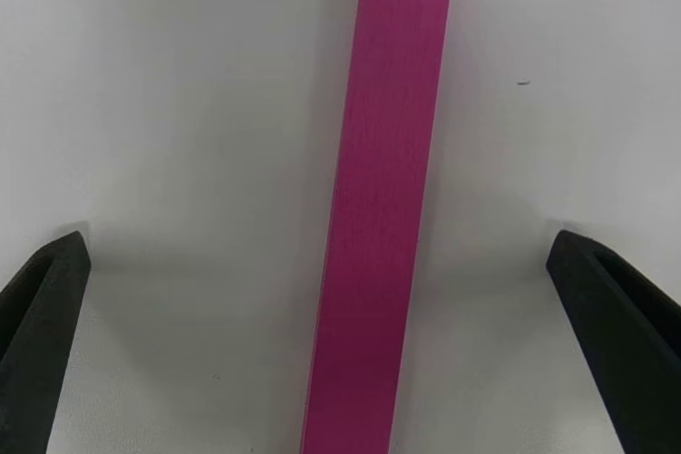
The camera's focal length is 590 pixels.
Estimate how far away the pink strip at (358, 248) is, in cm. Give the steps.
True size ≈ 1.8 cm
Endpoints: (327, 244), (414, 256)
Size in pixels = sqrt((414 - 327)^2 + (256 - 244)^2) = 88 px
Distance = focal length * true size / size in pixels = 590 * 1.8 / 88 = 12.1 cm
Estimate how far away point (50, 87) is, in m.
0.126
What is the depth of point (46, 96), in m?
0.127
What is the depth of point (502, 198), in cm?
12.7
